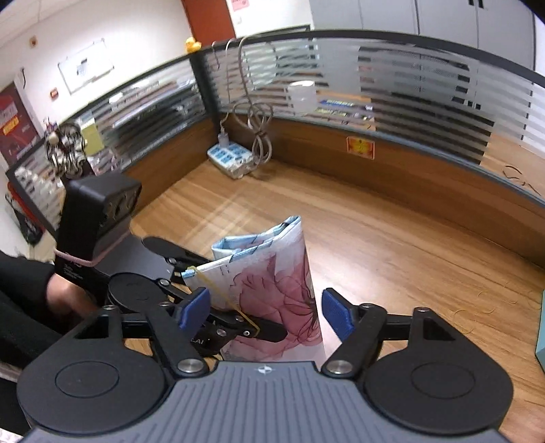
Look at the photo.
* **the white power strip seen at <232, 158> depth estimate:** 0.688 m
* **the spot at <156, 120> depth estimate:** 0.607 m
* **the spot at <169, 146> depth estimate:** 0.652 m
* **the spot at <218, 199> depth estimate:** 0.622 m
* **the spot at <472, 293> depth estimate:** 0.330 m
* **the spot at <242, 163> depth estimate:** 0.662 m
